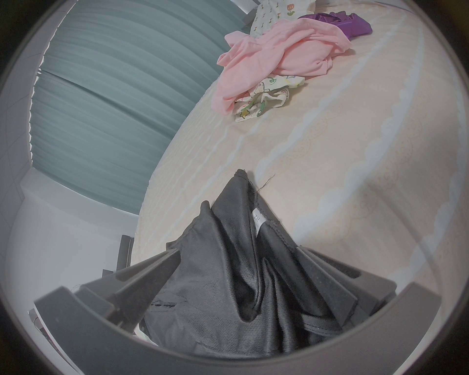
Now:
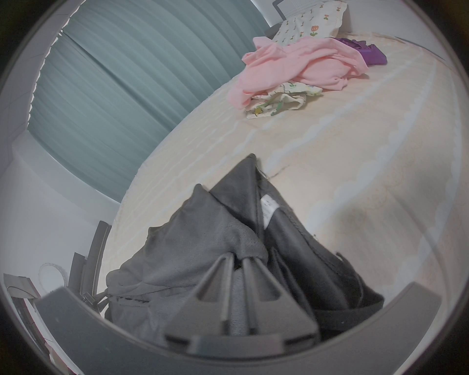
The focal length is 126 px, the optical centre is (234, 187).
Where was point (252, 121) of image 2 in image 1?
[241, 125]
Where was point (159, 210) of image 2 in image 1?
[172, 223]
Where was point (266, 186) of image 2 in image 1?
[256, 199]
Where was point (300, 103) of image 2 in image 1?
[283, 100]
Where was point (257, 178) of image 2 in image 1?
[246, 191]
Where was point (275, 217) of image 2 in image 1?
[263, 232]
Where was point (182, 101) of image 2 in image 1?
[178, 108]
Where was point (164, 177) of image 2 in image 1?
[172, 190]
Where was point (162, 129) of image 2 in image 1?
[164, 138]
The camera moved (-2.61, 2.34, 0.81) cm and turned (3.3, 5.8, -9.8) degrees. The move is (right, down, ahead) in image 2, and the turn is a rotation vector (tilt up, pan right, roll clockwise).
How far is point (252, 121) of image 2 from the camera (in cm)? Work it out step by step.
Same point in image 1: (241, 125)
Lens distortion: too large to triangulate
Estimated depth ≈ 22.1 cm
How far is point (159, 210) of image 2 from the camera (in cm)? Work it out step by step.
Same point in image 1: (172, 223)
Lens distortion: too large to triangulate
Estimated depth ≈ 26.3 cm
